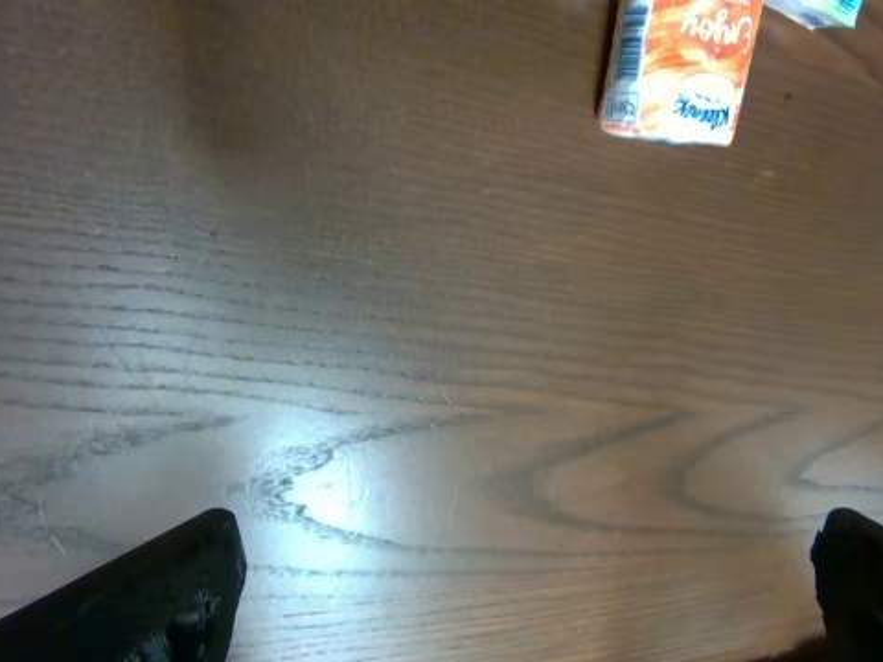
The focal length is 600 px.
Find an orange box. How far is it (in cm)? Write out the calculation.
Location: (685, 39)
Edge pixels: (611, 53), (745, 78)
Span in pixels = √((745 − 611)² + (78 − 53)²) = 136 px
Physical span ≈ 5.3 cm
Depth = focal length × physical span ÷ span in pixels = 600 × 5.3 ÷ 136 = 23.4 cm
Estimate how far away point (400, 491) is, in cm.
27.2
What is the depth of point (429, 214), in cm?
23.7
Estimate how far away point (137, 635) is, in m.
0.071
